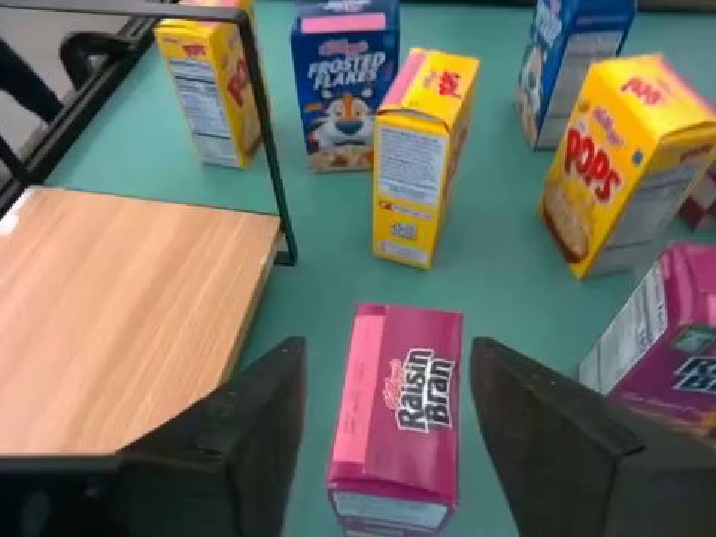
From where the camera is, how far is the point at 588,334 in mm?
310

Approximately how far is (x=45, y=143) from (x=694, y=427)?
0.516 meters

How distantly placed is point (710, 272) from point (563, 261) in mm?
155

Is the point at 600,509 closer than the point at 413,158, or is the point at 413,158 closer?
the point at 600,509

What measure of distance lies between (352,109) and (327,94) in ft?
0.072

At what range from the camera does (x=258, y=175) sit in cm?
40.6

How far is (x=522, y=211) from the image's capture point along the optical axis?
373 mm

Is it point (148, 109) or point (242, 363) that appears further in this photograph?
point (148, 109)

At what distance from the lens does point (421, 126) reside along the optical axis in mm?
250

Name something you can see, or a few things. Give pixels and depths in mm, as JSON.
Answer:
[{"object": "pink Raisin Bran box", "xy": [399, 396], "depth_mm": 164}]

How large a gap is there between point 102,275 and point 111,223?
0.141 feet

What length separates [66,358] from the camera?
262 mm

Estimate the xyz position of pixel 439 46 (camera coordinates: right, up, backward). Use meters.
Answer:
(0.084, 0.230, -0.503)

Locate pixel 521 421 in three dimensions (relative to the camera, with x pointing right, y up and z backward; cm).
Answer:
(2.8, -2.6, -8.2)

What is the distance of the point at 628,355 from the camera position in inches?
8.79

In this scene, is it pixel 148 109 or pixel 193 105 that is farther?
pixel 148 109

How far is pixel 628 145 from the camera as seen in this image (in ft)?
0.849

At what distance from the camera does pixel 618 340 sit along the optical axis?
239 millimetres
